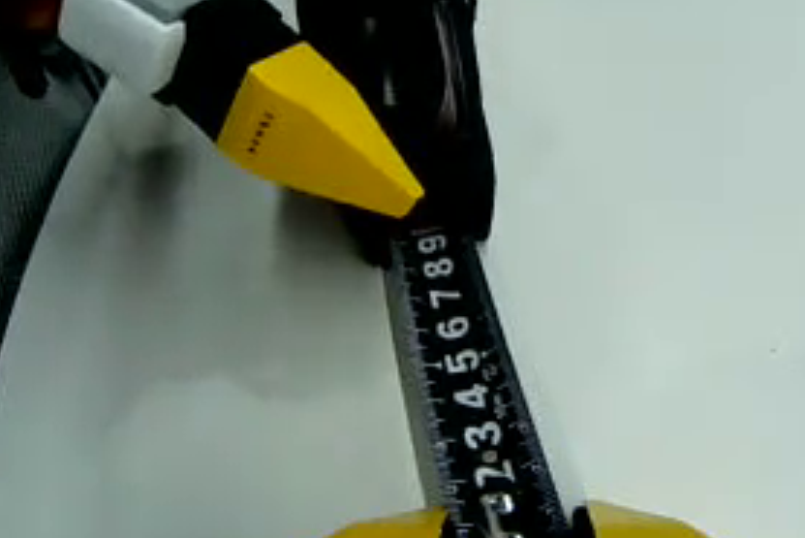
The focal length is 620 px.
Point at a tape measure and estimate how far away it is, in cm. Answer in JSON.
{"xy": [483, 463], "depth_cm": 12.1}
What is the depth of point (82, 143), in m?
0.241
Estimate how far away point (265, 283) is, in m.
0.176
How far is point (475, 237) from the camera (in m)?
0.166
